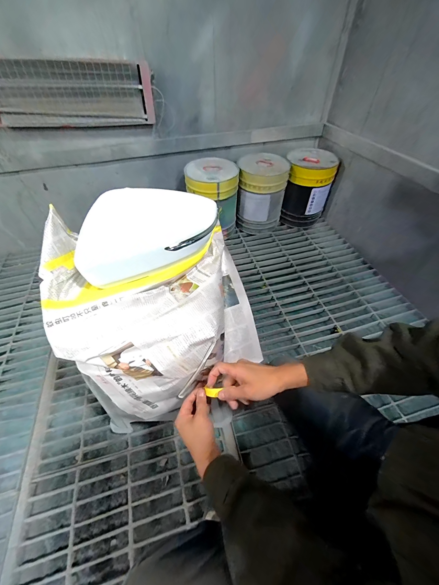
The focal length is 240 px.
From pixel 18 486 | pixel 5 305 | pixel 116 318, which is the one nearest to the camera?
pixel 116 318

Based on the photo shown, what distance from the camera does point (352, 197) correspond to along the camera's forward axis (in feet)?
4.02

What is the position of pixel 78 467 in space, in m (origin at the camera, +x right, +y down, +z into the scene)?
(-0.396, 0.490, 0.664)

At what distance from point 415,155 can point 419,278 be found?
44.8 cm

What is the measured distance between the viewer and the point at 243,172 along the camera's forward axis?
3.571ft

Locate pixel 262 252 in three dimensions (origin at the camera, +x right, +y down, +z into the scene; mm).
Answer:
(230, -210, 1247)

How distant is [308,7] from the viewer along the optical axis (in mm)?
808

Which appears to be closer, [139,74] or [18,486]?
[18,486]

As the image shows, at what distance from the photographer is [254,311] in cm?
103.0

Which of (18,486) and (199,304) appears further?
(18,486)

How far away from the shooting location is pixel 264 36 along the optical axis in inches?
33.48

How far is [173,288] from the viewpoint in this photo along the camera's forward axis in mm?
483

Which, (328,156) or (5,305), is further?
(328,156)

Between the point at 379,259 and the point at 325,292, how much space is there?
31.2cm

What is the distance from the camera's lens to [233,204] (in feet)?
3.88

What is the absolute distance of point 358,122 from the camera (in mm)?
988

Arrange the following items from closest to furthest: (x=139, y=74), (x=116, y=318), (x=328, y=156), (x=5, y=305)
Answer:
(x=116, y=318)
(x=139, y=74)
(x=5, y=305)
(x=328, y=156)

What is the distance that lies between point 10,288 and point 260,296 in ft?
3.82

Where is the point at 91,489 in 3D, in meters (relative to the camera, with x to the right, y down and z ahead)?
(-0.351, 0.538, 0.650)

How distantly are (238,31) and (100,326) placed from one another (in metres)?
1.13

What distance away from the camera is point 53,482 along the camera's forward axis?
2.155 feet

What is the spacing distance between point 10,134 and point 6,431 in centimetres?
107.0

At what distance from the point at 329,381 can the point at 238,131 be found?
1191 millimetres
